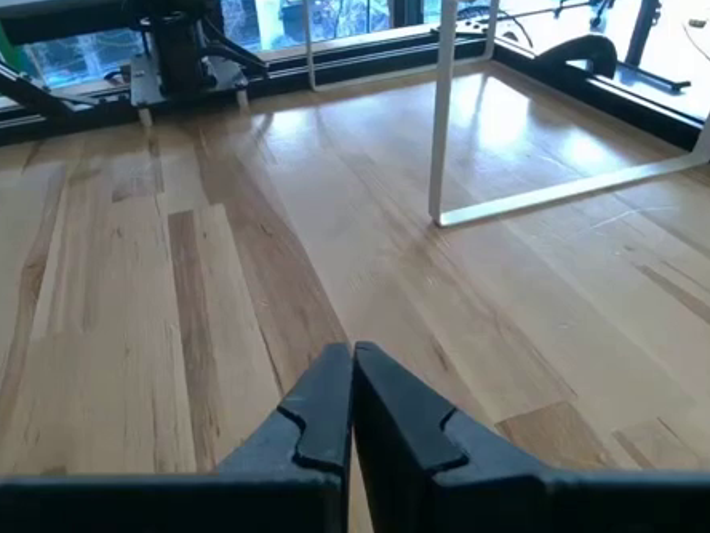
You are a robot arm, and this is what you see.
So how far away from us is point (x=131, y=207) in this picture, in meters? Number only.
0.413
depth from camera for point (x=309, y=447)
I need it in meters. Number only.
0.065
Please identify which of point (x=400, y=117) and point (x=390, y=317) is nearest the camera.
point (x=390, y=317)
